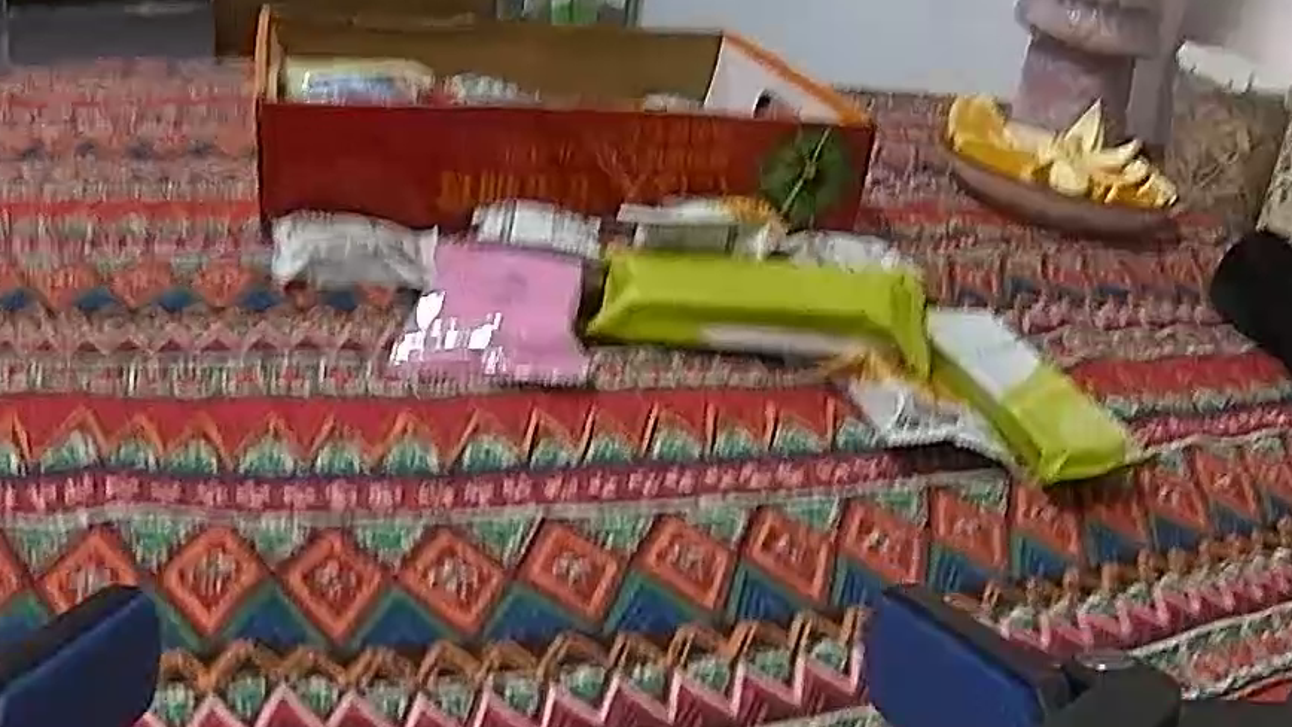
Query: Is the pink packet @ (x=502, y=322)'s pixel column index in the image higher than the long green packet @ (x=749, y=306)'s?
Result: no
Query: If x increases rightward in the image, is the image x of the pink packet @ (x=502, y=322) minus the image x of the long green packet @ (x=749, y=306) negative or positive?
Result: negative
